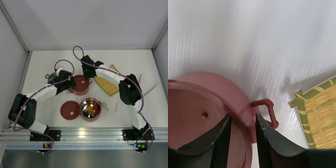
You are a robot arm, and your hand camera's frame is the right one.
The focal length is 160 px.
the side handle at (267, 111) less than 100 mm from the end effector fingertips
Yep
